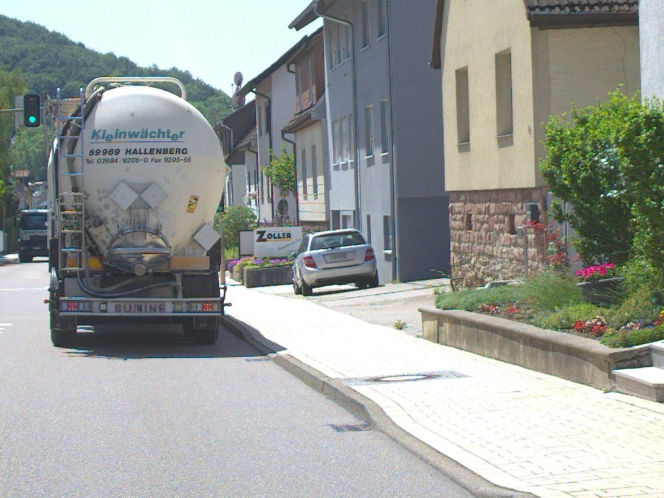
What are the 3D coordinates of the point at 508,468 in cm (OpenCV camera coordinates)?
(111, 137, 1220)

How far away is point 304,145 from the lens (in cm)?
7759

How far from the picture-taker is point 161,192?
26397mm

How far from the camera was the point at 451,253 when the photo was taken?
44.5m

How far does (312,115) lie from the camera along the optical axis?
66619 mm

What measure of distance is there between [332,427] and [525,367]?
422 cm

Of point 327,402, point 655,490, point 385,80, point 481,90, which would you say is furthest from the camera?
point 385,80

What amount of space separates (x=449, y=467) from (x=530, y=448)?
693mm

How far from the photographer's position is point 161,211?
87.0ft

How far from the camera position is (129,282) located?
27.1 m

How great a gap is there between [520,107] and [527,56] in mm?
840

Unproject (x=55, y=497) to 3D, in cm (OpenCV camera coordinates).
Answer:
(-164, 146, 1139)

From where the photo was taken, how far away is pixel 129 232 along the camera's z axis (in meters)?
26.6

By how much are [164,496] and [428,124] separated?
110 ft

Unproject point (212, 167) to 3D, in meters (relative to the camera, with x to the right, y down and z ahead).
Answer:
(-1.65, -1.12, 26.75)

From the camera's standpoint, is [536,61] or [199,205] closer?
[199,205]

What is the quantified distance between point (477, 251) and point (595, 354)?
1972cm

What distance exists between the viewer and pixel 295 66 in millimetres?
77432

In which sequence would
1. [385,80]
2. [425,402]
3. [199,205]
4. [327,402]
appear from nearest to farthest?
[425,402]
[327,402]
[199,205]
[385,80]

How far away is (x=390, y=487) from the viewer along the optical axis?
11.7 meters

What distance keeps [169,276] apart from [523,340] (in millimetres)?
8159

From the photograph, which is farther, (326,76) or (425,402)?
(326,76)

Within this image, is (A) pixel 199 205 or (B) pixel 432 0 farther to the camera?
(B) pixel 432 0
